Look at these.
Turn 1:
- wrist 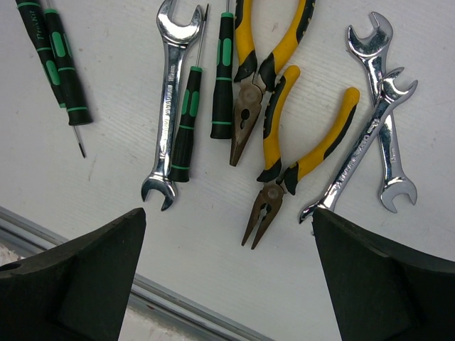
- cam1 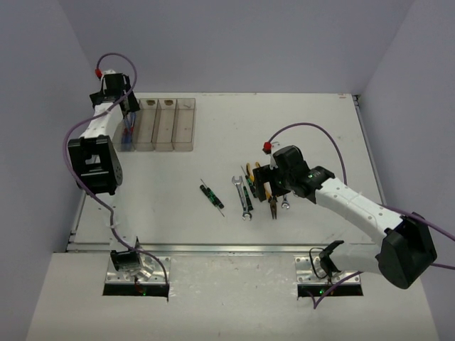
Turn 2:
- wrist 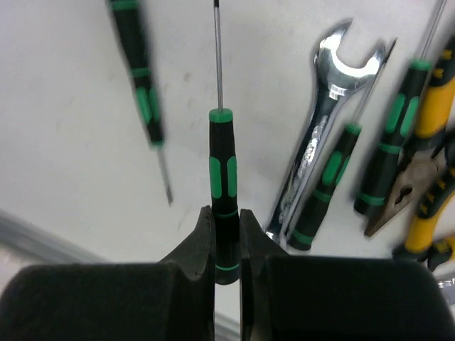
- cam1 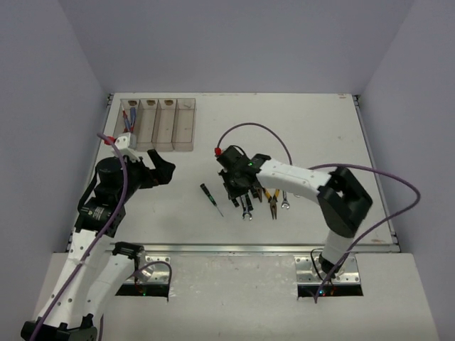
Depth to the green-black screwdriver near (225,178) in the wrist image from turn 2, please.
Maybe 12.1 centimeters.
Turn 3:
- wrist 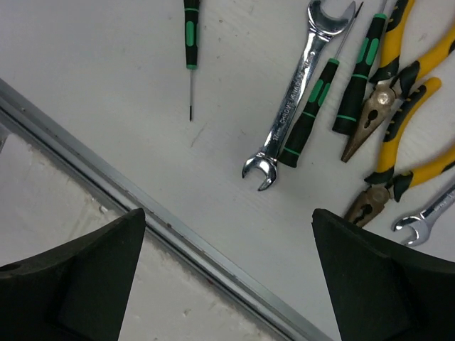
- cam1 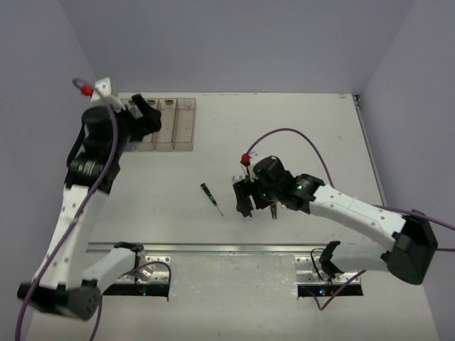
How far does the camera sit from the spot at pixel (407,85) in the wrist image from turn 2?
I'd estimate 15.5 centimeters.
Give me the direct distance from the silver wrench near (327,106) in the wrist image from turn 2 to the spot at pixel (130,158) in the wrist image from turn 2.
About 13.9 centimeters.
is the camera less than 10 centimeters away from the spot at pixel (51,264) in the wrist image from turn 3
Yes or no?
yes
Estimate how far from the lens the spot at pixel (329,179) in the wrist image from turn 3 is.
Somewhere near 26.0 centimeters.
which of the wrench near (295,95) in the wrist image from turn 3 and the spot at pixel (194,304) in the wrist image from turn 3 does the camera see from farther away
The farther one is the spot at pixel (194,304) in the wrist image from turn 3.
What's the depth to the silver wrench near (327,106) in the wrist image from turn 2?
About 16.8 centimeters from the camera.
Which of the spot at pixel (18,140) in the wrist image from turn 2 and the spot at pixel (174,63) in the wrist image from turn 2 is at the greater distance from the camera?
The spot at pixel (18,140) in the wrist image from turn 2 sits farther back.
